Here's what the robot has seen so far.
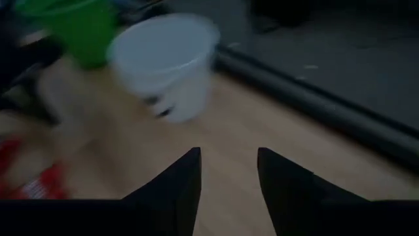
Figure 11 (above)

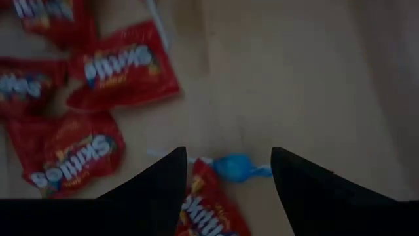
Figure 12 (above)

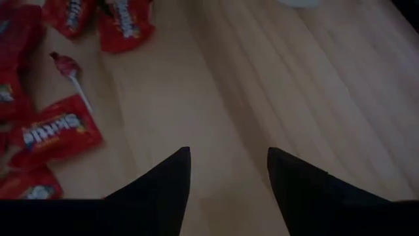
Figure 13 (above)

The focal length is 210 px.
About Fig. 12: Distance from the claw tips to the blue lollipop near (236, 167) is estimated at 3.5 centimeters.
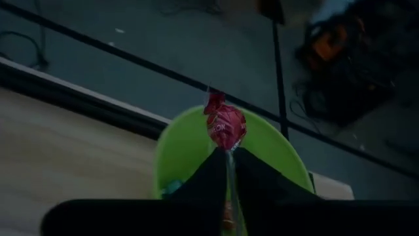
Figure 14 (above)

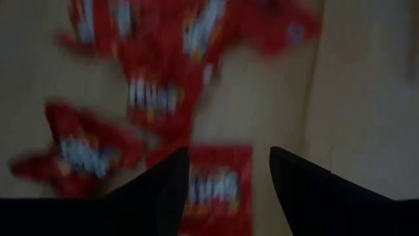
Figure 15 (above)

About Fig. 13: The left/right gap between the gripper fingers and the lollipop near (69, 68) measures 17.3 centimeters to the left.
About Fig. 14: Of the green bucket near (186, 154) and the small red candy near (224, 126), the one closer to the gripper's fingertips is the small red candy.
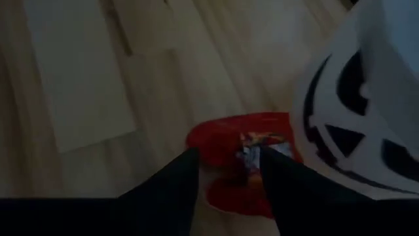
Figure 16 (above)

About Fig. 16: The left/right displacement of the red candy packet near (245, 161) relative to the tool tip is 0.8 centimeters to the right.
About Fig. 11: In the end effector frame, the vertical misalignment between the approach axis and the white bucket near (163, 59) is 2.4 centimeters up.
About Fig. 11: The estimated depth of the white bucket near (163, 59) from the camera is 36.6 centimeters.
